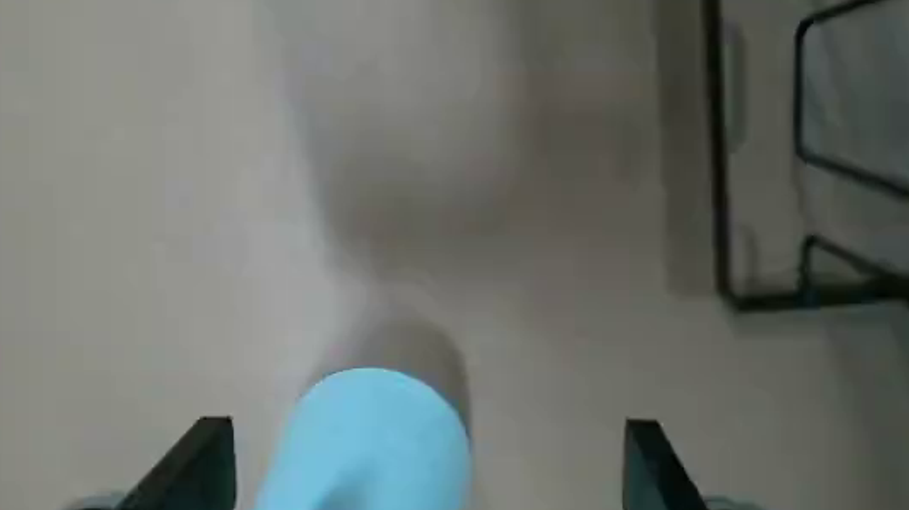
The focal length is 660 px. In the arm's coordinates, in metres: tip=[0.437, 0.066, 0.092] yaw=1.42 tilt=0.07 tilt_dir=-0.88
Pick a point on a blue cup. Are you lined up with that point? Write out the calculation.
Blue cup: pixel (367, 483)
Going straight down, the gripper lands at: (462, 308)
Error right in the image ≈ -0.026 m
Error up in the image ≈ -0.038 m
Image right, in the arm's axes = (cos(yaw), sin(yaw)) = (cos(1.42), sin(1.42)) = (0.150, 0.989)
Image up, in the arm's axes = (-sin(yaw), cos(yaw)) = (-0.989, 0.150)
Move = error right · image right + error up · image up = -0.026 · (0.150, 0.989) + (-0.038) · (-0.989, 0.150) = (0.034, -0.031) m
Target = tip + move = (0.437, 0.066) + (0.034, -0.031) = (0.471, 0.035) m
Length of the move = √(0.034² + (-0.031)²) = 0.046 m
Lined up (within 0.02 m)? 0.046 ≥ 0.02, so no
